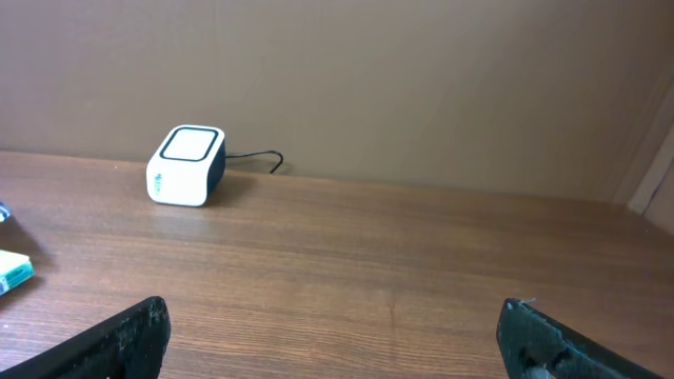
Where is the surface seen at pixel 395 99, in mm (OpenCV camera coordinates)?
(106, -153, 589)

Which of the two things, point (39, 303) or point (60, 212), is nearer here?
point (39, 303)

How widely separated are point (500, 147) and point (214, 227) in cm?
50.6

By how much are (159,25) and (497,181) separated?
653 millimetres

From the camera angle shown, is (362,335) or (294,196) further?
(294,196)

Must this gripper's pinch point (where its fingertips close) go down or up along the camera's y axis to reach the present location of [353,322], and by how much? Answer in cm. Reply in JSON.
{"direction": "down", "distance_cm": 9.6}

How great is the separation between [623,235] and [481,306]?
1.168 feet

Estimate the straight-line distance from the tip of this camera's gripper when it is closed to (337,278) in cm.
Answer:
30.1

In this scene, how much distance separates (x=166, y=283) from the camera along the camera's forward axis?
0.357 metres

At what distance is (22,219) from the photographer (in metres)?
0.440

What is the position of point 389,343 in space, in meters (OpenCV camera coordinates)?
(0.051, 0.143, 0.312)

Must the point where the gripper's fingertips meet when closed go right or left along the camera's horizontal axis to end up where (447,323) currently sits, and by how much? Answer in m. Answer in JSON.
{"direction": "right", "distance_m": 0.113}

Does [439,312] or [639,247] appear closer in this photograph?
[439,312]

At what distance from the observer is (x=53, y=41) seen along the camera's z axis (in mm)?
566

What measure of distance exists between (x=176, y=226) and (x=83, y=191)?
0.627 feet

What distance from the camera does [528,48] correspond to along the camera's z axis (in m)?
0.548

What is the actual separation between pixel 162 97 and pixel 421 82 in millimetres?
452

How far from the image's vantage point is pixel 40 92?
60.2 cm

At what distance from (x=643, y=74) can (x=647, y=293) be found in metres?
0.370

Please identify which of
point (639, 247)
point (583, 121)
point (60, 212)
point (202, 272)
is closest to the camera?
point (202, 272)

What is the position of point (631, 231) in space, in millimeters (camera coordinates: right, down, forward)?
(488, 70, 555)

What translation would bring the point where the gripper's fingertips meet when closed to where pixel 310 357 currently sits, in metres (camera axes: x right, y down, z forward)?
(-0.020, 0.110, 0.197)

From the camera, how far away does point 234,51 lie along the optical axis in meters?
0.565

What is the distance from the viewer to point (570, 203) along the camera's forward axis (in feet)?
2.077

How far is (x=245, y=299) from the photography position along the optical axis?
1.135ft

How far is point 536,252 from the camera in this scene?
47.4cm

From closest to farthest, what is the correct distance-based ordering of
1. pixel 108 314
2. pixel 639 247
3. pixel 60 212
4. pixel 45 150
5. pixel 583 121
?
pixel 108 314 → pixel 60 212 → pixel 639 247 → pixel 583 121 → pixel 45 150
